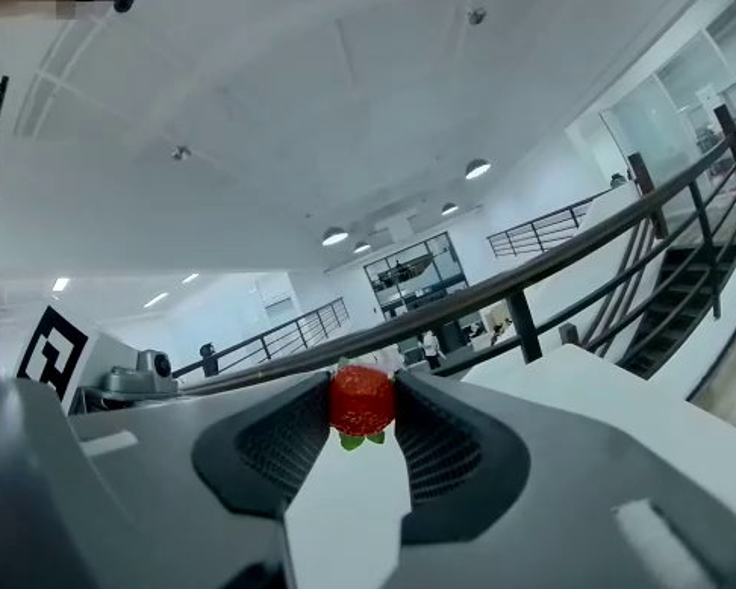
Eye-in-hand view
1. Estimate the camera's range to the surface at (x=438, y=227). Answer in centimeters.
773.1 cm
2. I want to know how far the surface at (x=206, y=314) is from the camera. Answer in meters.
5.982 m
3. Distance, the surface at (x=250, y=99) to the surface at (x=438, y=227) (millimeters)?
7041 mm
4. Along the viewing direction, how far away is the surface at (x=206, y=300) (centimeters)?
598.5 cm
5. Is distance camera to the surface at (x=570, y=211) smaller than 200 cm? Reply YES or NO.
NO
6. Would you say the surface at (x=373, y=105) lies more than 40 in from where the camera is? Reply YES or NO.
YES
